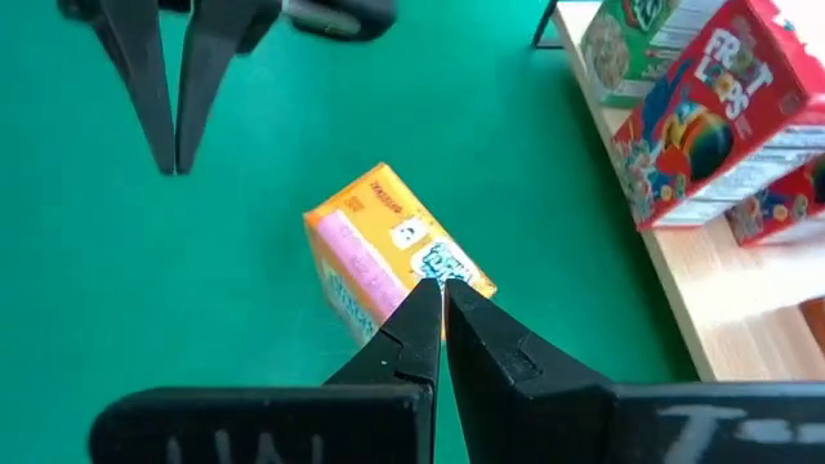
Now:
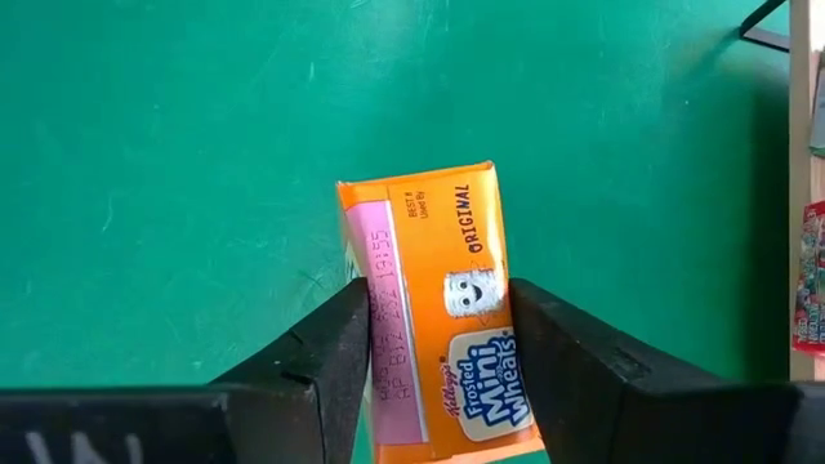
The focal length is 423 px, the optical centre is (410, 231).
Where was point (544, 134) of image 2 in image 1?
[433, 154]
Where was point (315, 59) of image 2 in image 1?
[241, 157]
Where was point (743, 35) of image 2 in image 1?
[536, 46]
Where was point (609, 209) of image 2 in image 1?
[498, 190]
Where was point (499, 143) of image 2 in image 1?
[403, 171]
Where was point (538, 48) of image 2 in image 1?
[405, 97]
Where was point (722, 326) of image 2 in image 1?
[607, 241]
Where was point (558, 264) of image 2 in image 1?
[478, 240]
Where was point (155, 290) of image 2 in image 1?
[172, 374]
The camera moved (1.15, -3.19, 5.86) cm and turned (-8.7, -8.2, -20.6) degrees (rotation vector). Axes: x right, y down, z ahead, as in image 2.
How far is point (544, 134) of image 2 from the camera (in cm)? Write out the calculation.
Match in image 1: (433, 154)
Lens distortion: small
Corrected for the turn = (433, 154) rotated by (8.7, 8.2, 20.6) degrees = (535, 109)
Shift in y = 109 - 134 = -25 px
Pixels from centre = 109 - 231 = -122 px
Depth = (focal length * move down - pixels from centre * move ahead) / shift = (423 * (-3.19) - (-122) * 5.86) / (-25) = (-1349.37 - (-714.92)) / (-25) = -634.45 / (-25) = 25.4 cm
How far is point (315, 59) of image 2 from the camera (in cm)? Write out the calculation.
Match in image 1: (241, 157)
Lens distortion: small
Corrected for the turn = (241, 157) rotated by (8.7, 8.2, 20.6) degrees = (348, 49)
Shift in x = 348 - 315 = 33 px
Pixels from centre = 348 - 410 = -62 px
Depth = (focal length * move right - pixels from centre * move ahead) / shift = (423 * 1.15 - (-62) * 5.86) / 33 = (486.45 - (-363.32)) / 33 = 849.77 / 33 = 25.8 cm
